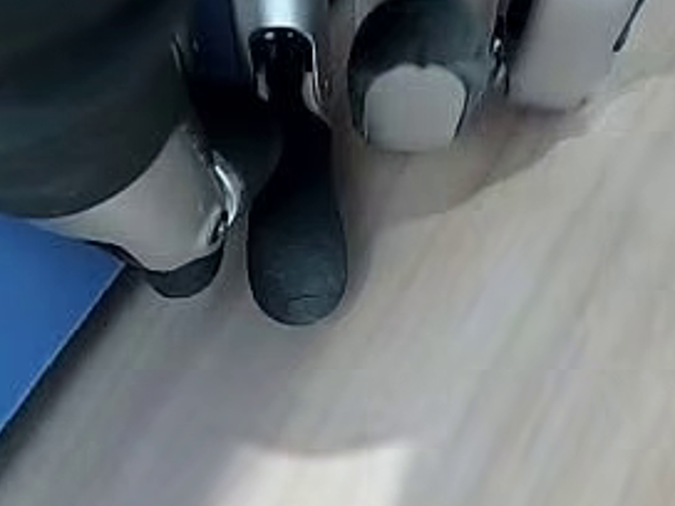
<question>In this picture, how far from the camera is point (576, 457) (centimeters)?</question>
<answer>11.7 centimetres</answer>
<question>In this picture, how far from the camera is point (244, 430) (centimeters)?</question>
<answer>13.5 centimetres</answer>
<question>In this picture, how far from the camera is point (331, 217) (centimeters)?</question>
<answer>13.1 centimetres</answer>
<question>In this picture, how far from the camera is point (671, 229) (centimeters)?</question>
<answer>12.8 centimetres</answer>
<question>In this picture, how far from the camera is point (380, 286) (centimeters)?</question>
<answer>13.8 centimetres</answer>
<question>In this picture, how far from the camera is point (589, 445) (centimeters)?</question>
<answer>11.7 centimetres</answer>
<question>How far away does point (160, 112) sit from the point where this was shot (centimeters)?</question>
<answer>7.9 centimetres</answer>
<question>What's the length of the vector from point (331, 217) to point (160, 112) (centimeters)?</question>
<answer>5.5 centimetres</answer>
